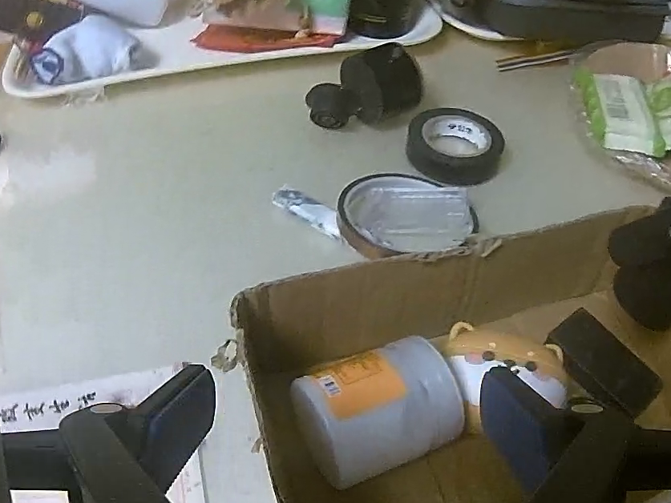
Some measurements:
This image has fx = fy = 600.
Which is nearest the camera out of the box @ column 529, row 281 and the orange label? The orange label
Guess how far the black tape roll @ column 454, row 147 is from the lens. In mm, please. 451 mm
Report the point-to-point distance between the black tape roll @ column 454, row 147 and the orange label @ column 364, row 382. In mm, please. 257 mm
I need the width of the orange label. In mm, please. 32 mm
